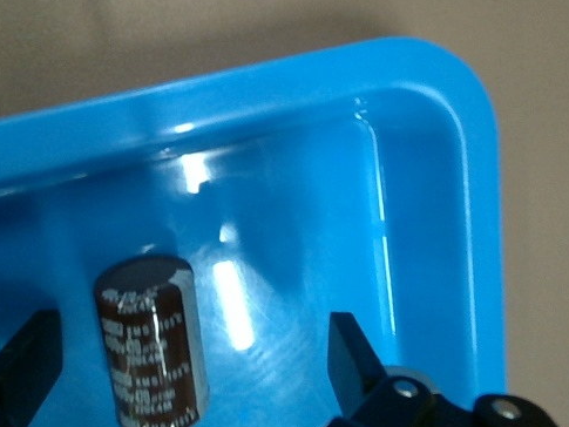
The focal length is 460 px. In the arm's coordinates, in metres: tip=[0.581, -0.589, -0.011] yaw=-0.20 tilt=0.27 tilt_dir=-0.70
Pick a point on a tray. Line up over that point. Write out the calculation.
Tray: pixel (313, 74)
Going straight down, the gripper lands at: (194, 338)
Gap right in the picture ≈ 0.027 m
Gap up in the picture ≈ 0.093 m
Picture right, in the arm's axes = (cos(yaw), sin(yaw)) = (cos(-0.20), sin(-0.20)) = (0.980, -0.199)
Picture up, in the arm's axes = (-sin(yaw), cos(yaw)) = (0.199, 0.980)
Move = gap right * picture right + gap up * picture up = 0.027 * (0.980, -0.199) + 0.093 * (0.199, 0.980) = (0.045, 0.086) m
Goal = tip + move = (0.581, -0.589) + (0.045, 0.086) = (0.626, -0.503) m
Distance to move = sqrt(0.045^2 + 0.086^2) = 0.097 m
Lined up already (within 0.02 m)? 0.097 >= 0.02, so no
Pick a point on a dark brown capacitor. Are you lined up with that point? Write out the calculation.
Dark brown capacitor: pixel (149, 354)
Going straight down, the gripper lands at: (194, 338)
Gap right in the picture ≈ -0.018 m
Gap up in the picture ≈ 0.021 m (as if seen from straight overhead; perspective puts the point's pixel below the landing spot)
Picture right, in the arm's axes = (cos(yaw), sin(yaw)) = (cos(-0.20), sin(-0.20)) = (0.980, -0.199)
Picture up, in the arm's axes = (-sin(yaw), cos(yaw)) = (0.199, 0.980)
Move = gap right * picture right + gap up * picture up = -0.018 * (0.980, -0.199) + 0.021 * (0.199, 0.980) = (-0.013, 0.024) m
Goal = tip + move = (0.581, -0.589) + (-0.013, 0.024) = (0.568, -0.565) m
Distance to move = sqrt((-0.013)^2 + 0.024^2) = 0.027 m
Lined up (within 0.02 m)? 0.027 >= 0.02, so no
